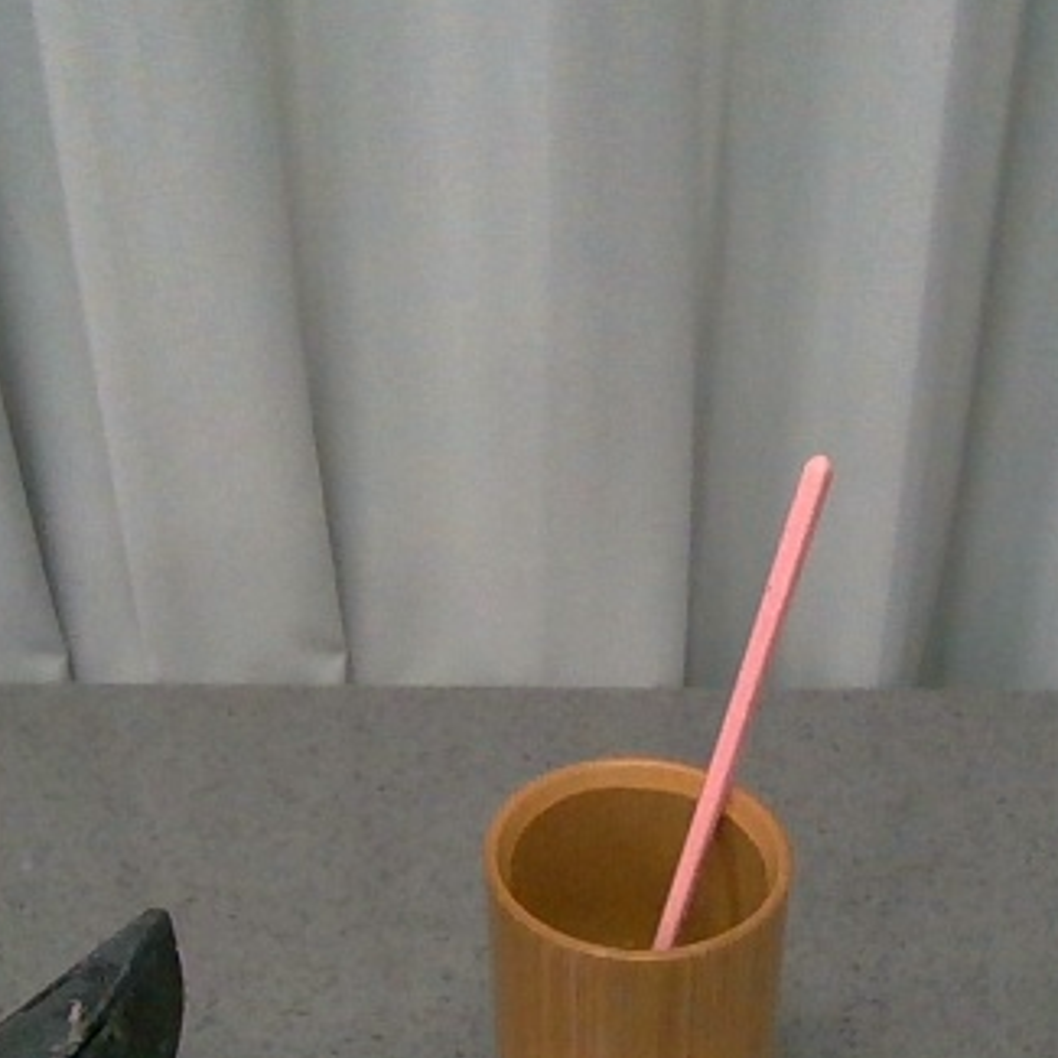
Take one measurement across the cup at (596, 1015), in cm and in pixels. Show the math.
Real size ≈ 7.4 cm
Edge pixels: (496, 1015), (773, 1015)
Apparent size = 773 − 496 = 277 px
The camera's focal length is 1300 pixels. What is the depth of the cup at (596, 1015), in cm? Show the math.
Depth = focal length × real size ÷ apparent size = 1300 × 7.4 ÷ 277 = 34.7 cm
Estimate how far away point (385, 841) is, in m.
0.552
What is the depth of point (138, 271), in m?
0.537
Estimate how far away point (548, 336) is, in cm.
55.7
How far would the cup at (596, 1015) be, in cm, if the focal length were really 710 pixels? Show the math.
Depth = focal length × real size ÷ apparent size = 710 × 7.4 ÷ 277 = 19.0 cm
